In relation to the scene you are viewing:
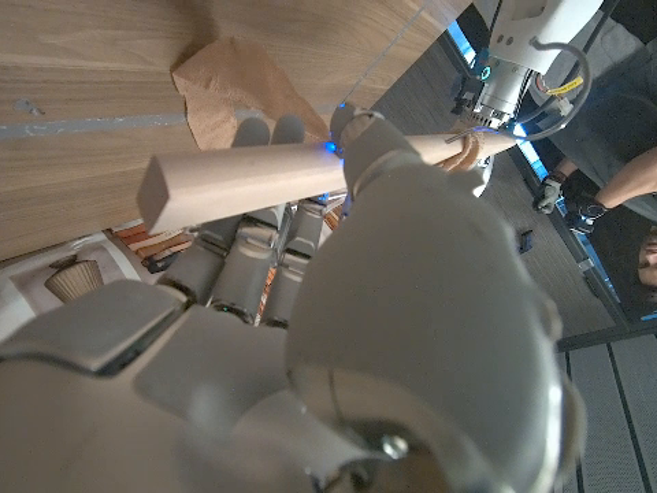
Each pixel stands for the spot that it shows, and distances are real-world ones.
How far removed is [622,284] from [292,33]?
6.948 ft

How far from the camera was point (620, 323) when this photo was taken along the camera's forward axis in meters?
1.798

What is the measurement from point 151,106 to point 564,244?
84.27 inches

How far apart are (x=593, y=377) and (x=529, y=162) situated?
1095 millimetres

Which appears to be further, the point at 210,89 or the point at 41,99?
the point at 210,89

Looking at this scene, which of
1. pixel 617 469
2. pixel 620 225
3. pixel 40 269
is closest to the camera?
pixel 40 269

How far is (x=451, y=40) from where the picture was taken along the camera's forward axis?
5.863 ft

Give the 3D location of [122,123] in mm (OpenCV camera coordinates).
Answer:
(-253, -138, 358)

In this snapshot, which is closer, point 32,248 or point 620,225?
point 32,248

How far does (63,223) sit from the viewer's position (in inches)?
17.33

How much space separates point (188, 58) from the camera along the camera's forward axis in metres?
0.344

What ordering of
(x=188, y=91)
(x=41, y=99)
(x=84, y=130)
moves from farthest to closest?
1. (x=188, y=91)
2. (x=84, y=130)
3. (x=41, y=99)

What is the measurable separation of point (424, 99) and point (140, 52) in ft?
6.256

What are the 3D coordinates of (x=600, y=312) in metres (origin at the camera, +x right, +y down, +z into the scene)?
(1.539, 0.354, 1.848)

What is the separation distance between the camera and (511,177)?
1.858 meters

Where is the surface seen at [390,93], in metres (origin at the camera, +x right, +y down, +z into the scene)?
(0.385, -0.893, 1.998)

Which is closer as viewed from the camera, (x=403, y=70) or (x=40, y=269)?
(x=40, y=269)

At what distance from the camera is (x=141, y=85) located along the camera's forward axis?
0.331 m

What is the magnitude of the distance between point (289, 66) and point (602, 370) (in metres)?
2.067

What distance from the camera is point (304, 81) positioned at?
554mm

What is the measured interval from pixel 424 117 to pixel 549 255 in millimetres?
1056

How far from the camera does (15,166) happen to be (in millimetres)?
308

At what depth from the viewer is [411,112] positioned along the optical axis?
77.97 inches
